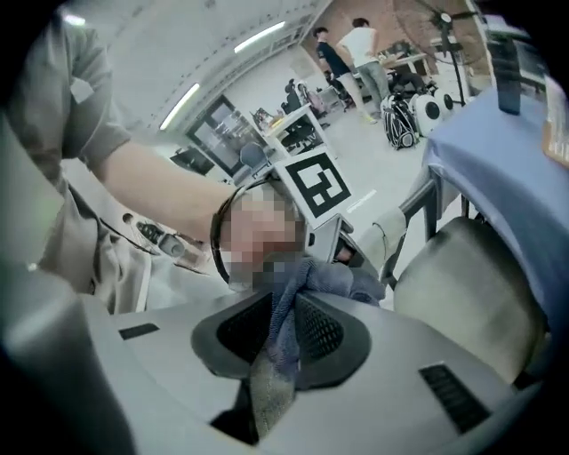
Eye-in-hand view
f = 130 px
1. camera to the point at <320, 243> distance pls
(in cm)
About 12.2 cm.
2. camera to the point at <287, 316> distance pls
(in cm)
About 9.5 cm.
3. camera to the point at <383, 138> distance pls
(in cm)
About 126.4 cm.
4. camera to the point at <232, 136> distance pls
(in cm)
About 402.0 cm.
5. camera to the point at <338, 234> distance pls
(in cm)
About 12.5 cm.
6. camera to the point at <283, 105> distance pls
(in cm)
About 349.0 cm.
